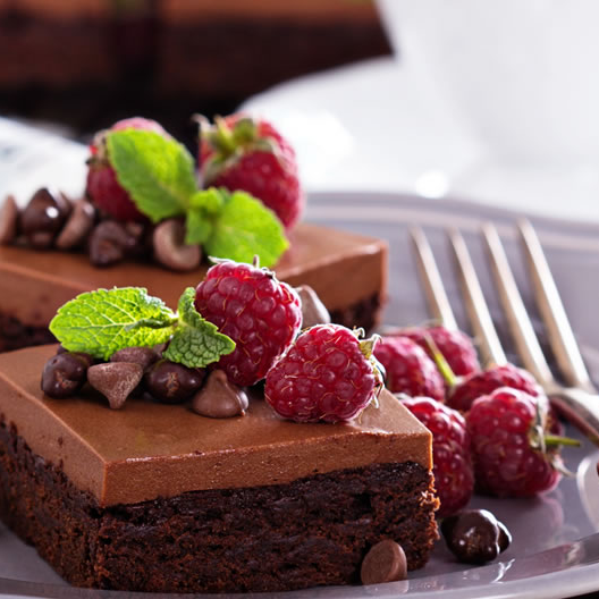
point 87,20 range from camera (mm) = 691
the brownie near 201,489 → the mint sprig near 137,326 length (mm) = 28
the brownie near 201,489 z-depth (mm) = 345
the mint sprig near 137,326 camera depth (mm) = 355
point 141,231 depth from viewpoint (mm) = 407
